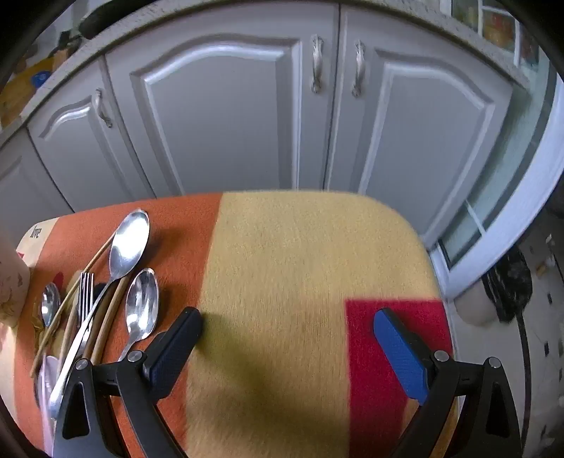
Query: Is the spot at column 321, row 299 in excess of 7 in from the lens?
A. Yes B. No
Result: B. No
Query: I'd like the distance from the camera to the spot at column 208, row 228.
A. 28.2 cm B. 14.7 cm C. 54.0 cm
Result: B. 14.7 cm
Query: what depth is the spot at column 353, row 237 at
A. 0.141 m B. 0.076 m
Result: A. 0.141 m
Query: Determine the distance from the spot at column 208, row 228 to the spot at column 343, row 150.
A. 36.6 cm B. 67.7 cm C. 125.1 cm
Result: A. 36.6 cm
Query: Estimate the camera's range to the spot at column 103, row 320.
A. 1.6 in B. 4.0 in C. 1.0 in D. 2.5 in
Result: B. 4.0 in
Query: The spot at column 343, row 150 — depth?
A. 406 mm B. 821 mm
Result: A. 406 mm
